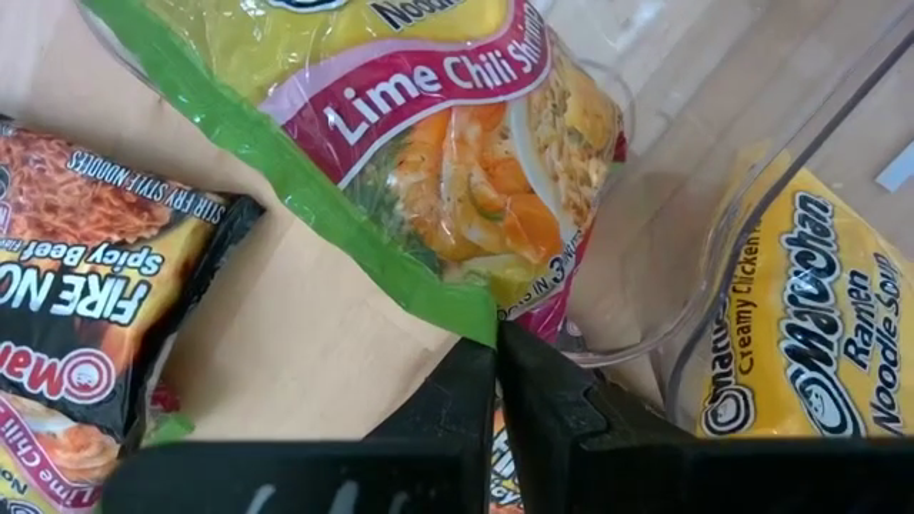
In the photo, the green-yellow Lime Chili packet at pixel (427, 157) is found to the left of the gripper.
